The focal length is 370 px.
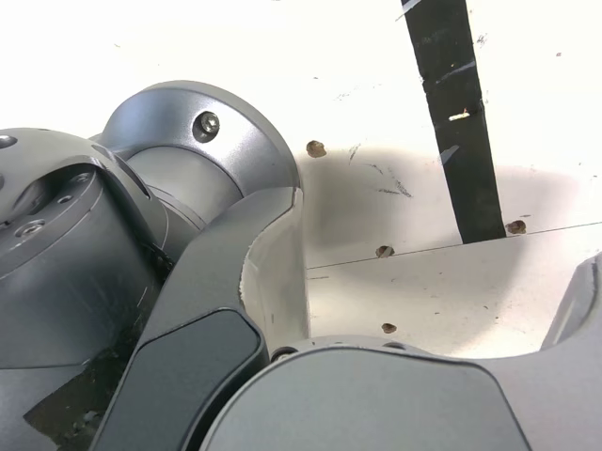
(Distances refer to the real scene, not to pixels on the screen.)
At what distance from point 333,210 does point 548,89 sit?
0.106m

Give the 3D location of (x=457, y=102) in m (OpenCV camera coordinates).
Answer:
(0.065, -0.050, 0.149)

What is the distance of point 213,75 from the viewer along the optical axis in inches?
6.46

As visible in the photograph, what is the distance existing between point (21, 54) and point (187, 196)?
0.119 m

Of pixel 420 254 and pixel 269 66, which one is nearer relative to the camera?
pixel 269 66

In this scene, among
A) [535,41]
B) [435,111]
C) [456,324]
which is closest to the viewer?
[535,41]

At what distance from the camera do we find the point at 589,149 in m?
0.149

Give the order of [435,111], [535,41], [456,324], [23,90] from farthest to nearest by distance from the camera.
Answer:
[456,324] > [23,90] > [435,111] > [535,41]

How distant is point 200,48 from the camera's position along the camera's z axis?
158mm

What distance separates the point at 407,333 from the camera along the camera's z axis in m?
0.245

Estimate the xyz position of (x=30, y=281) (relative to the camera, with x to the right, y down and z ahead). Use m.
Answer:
(-0.066, 0.014, 0.090)

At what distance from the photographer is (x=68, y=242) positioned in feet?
0.308

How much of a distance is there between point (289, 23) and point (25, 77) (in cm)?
14.2

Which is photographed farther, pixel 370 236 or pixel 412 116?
pixel 370 236

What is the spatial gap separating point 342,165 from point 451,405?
5.46 inches

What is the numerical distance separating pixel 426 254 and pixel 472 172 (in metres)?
0.053

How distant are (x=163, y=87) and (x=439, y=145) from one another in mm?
127

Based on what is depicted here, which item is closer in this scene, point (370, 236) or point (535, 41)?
point (535, 41)

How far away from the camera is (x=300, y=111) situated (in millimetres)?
166

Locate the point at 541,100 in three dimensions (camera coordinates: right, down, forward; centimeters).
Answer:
(9.5, -4.9, 14.2)

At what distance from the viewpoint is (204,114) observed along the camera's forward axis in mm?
163

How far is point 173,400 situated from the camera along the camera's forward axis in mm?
60

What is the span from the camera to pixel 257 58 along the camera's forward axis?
0.511 feet
